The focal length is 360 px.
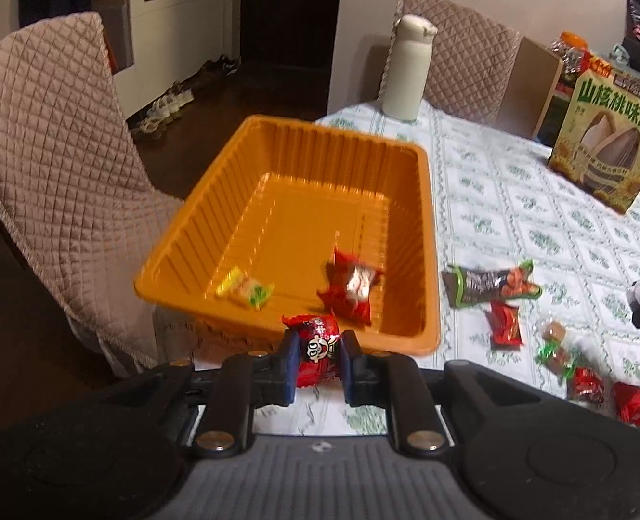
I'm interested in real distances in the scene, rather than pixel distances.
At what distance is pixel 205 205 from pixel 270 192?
118mm

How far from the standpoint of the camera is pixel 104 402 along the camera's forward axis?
68mm

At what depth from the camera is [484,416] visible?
6.5cm

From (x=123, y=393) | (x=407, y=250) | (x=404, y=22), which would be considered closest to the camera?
(x=123, y=393)

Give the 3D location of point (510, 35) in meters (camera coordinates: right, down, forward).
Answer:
(0.637, -0.745, 0.903)

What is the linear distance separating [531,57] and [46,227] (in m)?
1.50

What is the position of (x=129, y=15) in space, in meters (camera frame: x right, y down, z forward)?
(-1.081, -1.370, 1.460)

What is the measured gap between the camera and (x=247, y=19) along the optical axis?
2576 mm

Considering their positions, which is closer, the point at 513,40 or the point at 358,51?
the point at 513,40

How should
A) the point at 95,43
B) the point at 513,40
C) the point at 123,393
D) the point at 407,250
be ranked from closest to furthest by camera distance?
the point at 123,393 → the point at 407,250 → the point at 95,43 → the point at 513,40

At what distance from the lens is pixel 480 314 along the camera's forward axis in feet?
1.04

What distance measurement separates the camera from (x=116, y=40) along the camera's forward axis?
4.984 ft

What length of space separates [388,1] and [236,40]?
2084 mm

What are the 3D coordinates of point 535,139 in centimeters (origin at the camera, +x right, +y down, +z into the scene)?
(71.7, -39.6, 98.9)

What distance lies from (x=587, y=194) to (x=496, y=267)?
354mm

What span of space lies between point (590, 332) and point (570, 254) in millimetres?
125

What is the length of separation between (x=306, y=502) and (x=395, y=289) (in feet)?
0.90

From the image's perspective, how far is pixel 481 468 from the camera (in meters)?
0.05

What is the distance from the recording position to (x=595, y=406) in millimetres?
248

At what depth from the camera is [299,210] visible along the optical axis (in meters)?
0.39

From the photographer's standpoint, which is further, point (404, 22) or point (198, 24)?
point (198, 24)

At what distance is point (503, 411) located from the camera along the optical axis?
0.07m

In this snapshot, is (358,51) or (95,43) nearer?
(95,43)
